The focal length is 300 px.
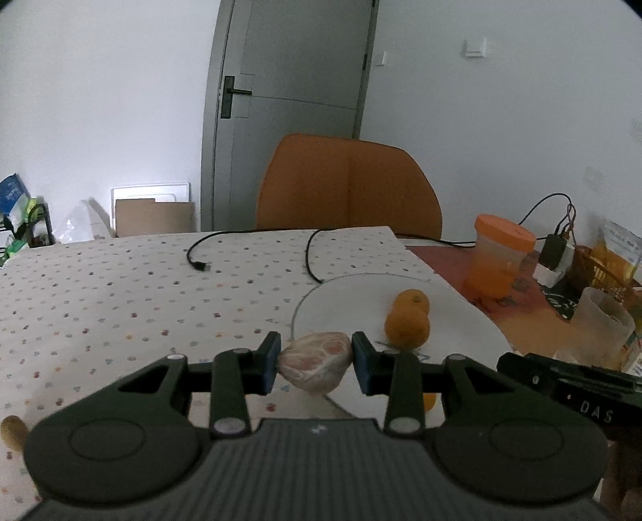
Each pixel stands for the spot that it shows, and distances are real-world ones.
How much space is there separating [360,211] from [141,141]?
1.260 meters

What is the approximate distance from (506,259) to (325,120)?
1.428 metres

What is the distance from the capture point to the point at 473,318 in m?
0.280

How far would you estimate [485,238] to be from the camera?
0.377 m

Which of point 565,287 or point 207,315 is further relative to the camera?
point 565,287

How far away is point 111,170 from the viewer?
1243 mm

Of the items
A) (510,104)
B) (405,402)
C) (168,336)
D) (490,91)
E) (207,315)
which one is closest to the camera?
(405,402)

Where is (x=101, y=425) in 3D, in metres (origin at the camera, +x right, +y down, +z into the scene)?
(-0.051, 0.037, 0.048)

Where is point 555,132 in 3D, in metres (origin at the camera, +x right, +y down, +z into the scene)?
(0.662, -0.383, 0.572)

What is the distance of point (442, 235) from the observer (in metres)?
1.091

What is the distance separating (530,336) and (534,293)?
15.9 cm

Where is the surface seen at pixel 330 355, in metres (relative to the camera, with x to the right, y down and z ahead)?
(0.004, 0.038, 0.128)

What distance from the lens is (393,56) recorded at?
1212 millimetres

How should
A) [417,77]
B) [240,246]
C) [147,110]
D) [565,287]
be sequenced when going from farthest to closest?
[147,110] → [417,77] → [565,287] → [240,246]

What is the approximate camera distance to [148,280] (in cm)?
31.2

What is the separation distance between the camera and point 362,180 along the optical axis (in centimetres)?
71.2

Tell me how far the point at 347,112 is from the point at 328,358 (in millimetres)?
1693

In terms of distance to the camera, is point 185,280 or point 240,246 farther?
point 240,246

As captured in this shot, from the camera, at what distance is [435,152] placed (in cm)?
107.7

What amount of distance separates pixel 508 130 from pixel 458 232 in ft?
1.399

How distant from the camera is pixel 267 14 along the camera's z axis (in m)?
1.110

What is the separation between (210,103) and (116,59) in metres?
0.624

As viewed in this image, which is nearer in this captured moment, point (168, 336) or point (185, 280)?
point (168, 336)
